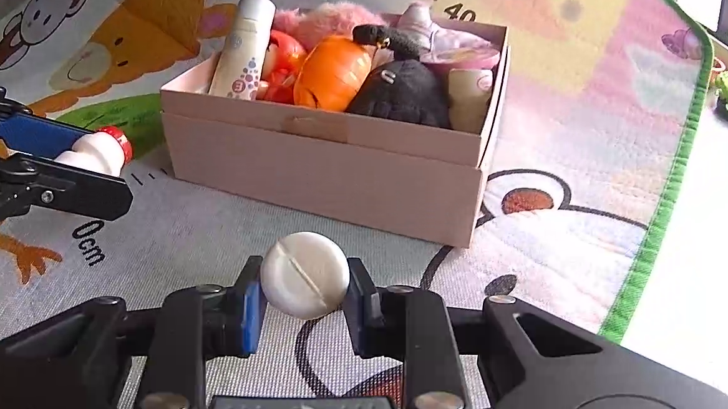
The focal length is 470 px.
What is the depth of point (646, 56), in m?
0.357
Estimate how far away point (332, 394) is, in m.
0.171
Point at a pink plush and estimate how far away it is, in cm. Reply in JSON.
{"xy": [328, 19], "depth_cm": 34.9}
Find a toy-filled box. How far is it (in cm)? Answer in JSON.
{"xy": [412, 179], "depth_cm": 23.2}
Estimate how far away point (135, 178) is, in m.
0.324
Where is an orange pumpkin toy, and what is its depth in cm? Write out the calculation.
Position in the image: (339, 64)
Edge pixels: (304, 62), (358, 89)
Span in pixels = √((358 − 304)² + (89 − 62)²) = 60 px
Physical span ≈ 3.7 cm
Distance = focal length × physical span ÷ span in pixels = 470 × 3.7 ÷ 60 = 29.0 cm
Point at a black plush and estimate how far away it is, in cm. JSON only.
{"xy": [401, 90], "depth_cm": 25.9}
